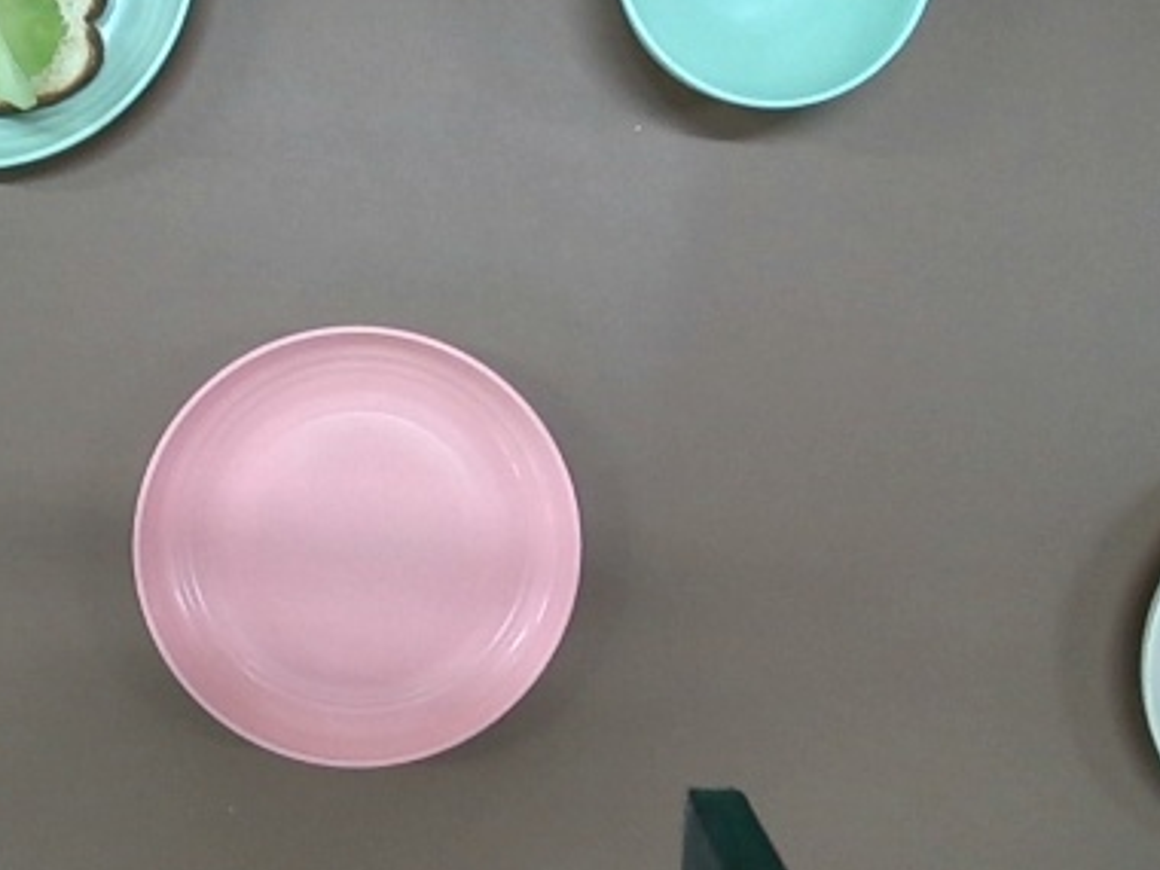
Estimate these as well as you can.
10 inches: is the pink plate at (358,517) wider than that?
A) Yes B) No
-> B
